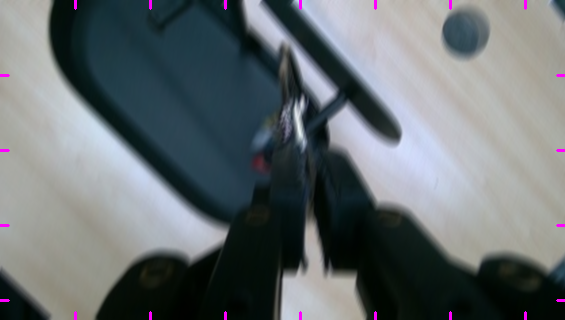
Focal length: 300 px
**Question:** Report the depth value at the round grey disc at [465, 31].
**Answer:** 30.7 cm.

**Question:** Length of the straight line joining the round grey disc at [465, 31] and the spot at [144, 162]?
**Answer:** 36.1 cm.

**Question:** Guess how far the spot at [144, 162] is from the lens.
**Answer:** 30.2 cm.

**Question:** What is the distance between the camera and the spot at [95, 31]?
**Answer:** 29.4 cm.

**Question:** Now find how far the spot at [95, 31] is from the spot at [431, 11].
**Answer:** 34.5 cm.

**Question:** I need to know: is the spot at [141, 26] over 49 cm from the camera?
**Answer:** No.

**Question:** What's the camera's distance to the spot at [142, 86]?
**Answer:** 29.9 cm.

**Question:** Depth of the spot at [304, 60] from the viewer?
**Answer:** 30.3 cm.

